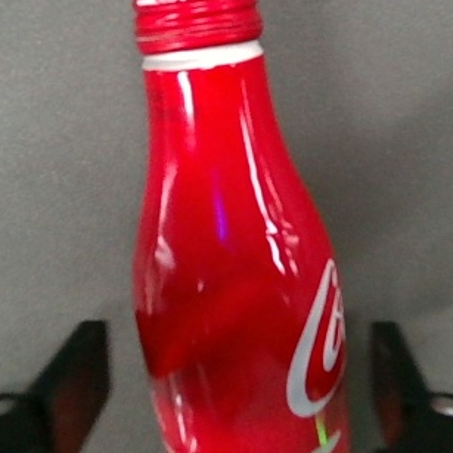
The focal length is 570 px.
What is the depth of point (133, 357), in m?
0.17
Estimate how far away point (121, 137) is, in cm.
15.2
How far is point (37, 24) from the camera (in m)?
0.14
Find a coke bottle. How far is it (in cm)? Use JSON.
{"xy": [236, 285], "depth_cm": 12.3}
